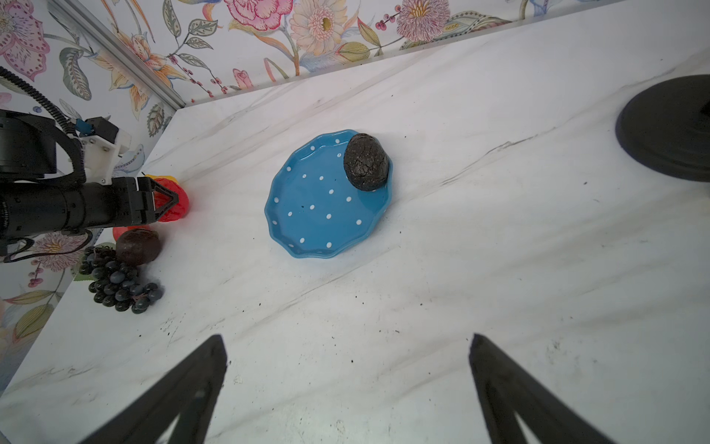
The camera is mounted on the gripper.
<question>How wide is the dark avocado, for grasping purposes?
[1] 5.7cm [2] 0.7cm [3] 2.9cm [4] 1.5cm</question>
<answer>[1] 5.7cm</answer>
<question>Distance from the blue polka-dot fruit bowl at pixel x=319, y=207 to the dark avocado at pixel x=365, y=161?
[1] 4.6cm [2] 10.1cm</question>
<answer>[2] 10.1cm</answer>
